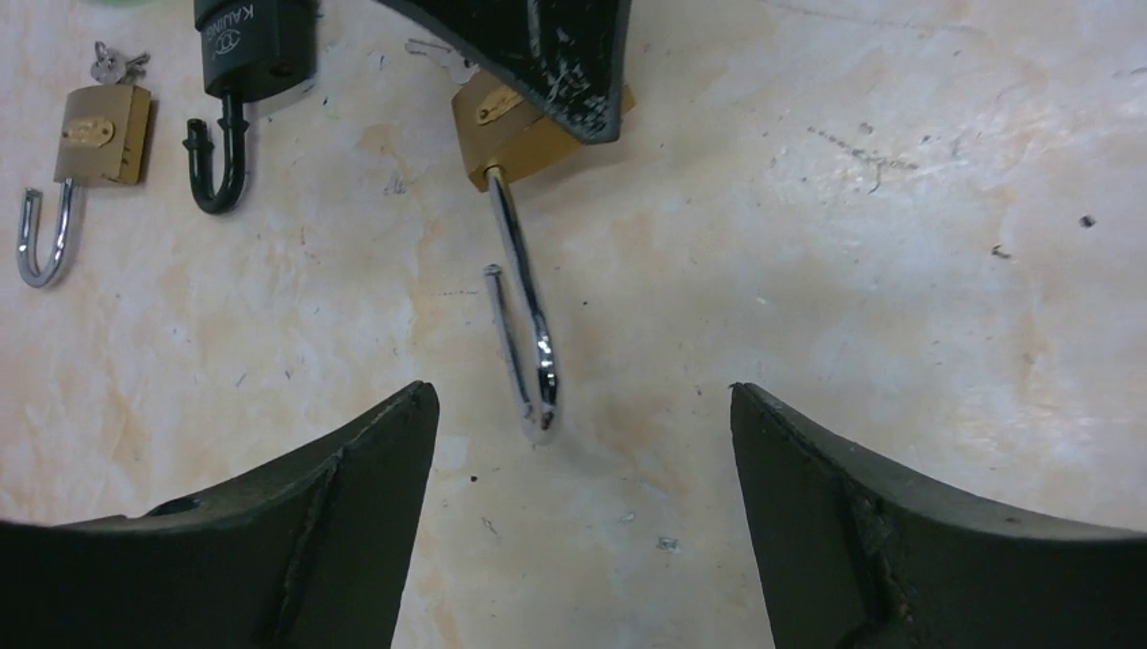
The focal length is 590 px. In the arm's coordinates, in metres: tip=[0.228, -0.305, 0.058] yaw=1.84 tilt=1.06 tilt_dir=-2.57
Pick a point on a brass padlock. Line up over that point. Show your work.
Brass padlock: pixel (106, 108)
Going straight down, the gripper lands at: (648, 399)
Gap right in the image ~ -0.286 m
Gap up in the image ~ 0.148 m
Image right, in the arm's axes = (cos(yaw), sin(yaw)) = (cos(1.84), sin(1.84)) = (-0.266, 0.964)
Image up, in the arm's axes = (-sin(yaw), cos(yaw)) = (-0.964, -0.266)
Move = gap right * image right + gap up * image up = -0.286 * (-0.266, 0.964) + 0.148 * (-0.964, -0.266) = (-0.067, -0.315) m
Goal = tip + move = (0.228, -0.305) + (-0.067, -0.315) = (0.161, -0.620) m
Distance to move = sqrt((-0.067)**2 + (-0.315)**2) = 0.322 m
Lined up to begin with (within 0.02 m)? 0.322 >= 0.02, so no
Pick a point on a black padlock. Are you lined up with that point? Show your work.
Black padlock: pixel (256, 33)
Going straight down, the gripper lands at: (648, 399)
Gap right in the image ~ -0.159 m
Gap up in the image ~ 0.152 m
Image right, in the arm's axes = (cos(yaw), sin(yaw)) = (cos(1.84), sin(1.84)) = (-0.266, 0.964)
Image up, in the arm's axes = (-sin(yaw), cos(yaw)) = (-0.964, -0.266)
Move = gap right * image right + gap up * image up = -0.159 * (-0.266, 0.964) + 0.152 * (-0.964, -0.266) = (-0.104, -0.194) m
Goal = tip + move = (0.228, -0.305) + (-0.104, -0.194) = (0.124, -0.499) m
Distance to move = sqrt((-0.104)**2 + (-0.194)**2) = 0.220 m
Lined up (within 0.02 m)? 0.220 >= 0.02, so no
